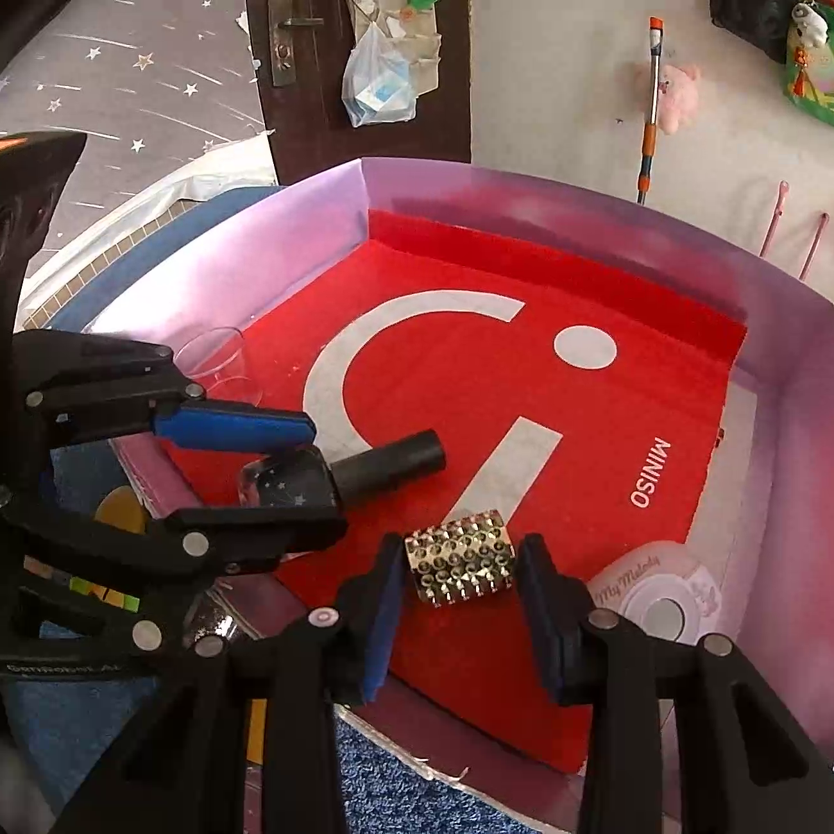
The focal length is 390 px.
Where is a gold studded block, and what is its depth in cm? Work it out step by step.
Pixel: (461, 560)
Edges: (412, 573), (512, 546)
Size in the image = √((512 - 412)² + (573 - 546)²) = 104 px
Real size ≈ 2.9 cm
Depth = focal length × real size / size in the image = 390 × 2.9 / 104 = 10.9 cm
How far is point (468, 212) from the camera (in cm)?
20.8
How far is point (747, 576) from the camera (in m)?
0.118
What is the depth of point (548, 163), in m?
1.038
